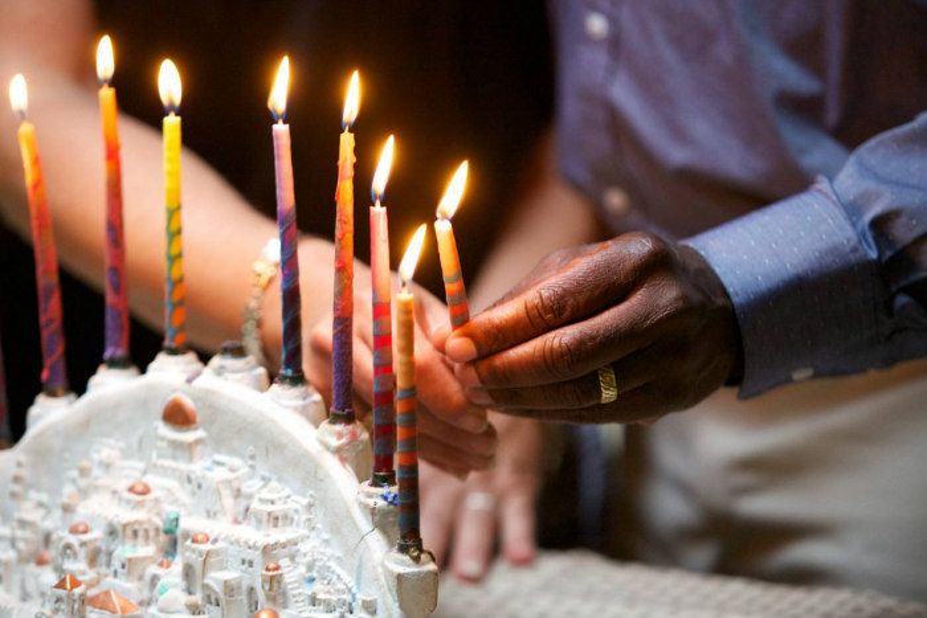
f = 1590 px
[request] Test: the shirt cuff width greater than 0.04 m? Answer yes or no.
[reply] Yes.
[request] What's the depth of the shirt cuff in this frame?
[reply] 0.870 m.
